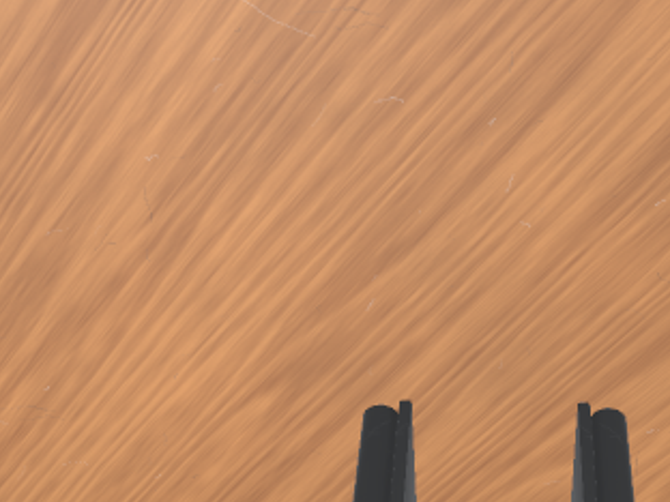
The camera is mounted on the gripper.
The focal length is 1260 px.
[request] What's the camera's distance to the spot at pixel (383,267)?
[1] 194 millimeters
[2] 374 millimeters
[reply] 2
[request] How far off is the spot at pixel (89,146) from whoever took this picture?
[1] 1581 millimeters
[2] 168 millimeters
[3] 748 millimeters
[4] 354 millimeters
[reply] 4
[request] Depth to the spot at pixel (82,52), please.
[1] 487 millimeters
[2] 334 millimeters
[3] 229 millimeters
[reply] 2
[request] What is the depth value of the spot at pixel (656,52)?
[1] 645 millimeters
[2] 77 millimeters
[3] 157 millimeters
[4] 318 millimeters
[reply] 4
